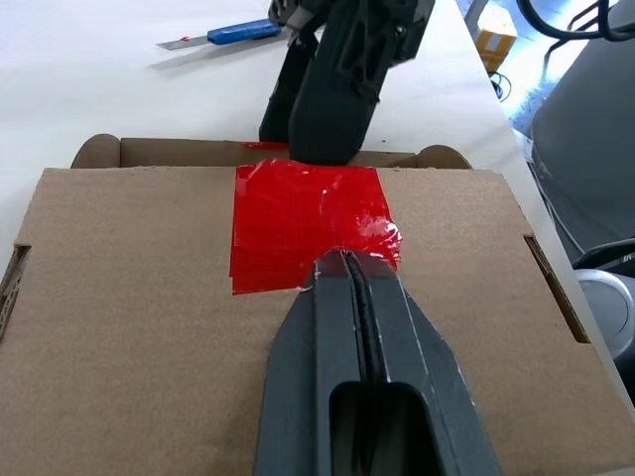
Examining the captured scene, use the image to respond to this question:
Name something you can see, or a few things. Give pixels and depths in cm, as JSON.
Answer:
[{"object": "blue cutter", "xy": [225, 35], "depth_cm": 27.1}]

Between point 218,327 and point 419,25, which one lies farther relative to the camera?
point 419,25

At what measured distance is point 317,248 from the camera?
4.33 inches

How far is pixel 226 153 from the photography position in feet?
0.59

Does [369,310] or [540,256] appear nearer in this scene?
[369,310]

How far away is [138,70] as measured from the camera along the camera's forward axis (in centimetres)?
24.2

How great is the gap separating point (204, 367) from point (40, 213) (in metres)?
0.07

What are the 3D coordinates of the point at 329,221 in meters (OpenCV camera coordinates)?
(0.004, -0.005, 0.117)

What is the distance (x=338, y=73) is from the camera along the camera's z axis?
139 mm

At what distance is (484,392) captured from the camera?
9.2 cm

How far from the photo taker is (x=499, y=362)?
9.7 centimetres

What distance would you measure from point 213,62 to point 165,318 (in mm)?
222

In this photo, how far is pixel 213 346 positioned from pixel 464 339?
0.06 meters

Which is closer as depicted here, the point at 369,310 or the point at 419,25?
the point at 369,310

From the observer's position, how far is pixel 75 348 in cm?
8.6

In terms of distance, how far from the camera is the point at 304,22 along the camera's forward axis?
155 mm

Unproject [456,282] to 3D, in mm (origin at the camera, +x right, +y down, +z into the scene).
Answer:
(39, 12, 111)

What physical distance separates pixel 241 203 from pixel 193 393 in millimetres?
55
